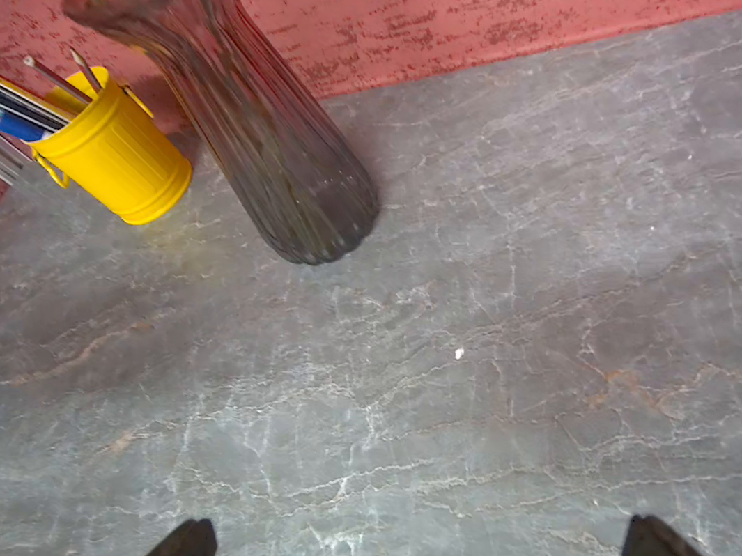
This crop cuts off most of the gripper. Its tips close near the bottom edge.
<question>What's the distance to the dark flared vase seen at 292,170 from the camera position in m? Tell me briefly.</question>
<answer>About 0.318 metres from the camera.</answer>
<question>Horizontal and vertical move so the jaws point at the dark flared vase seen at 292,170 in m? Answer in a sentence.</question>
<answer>Move 0.083 metres to the left and 0.009 metres up to align with the dark flared vase seen at 292,170.</answer>
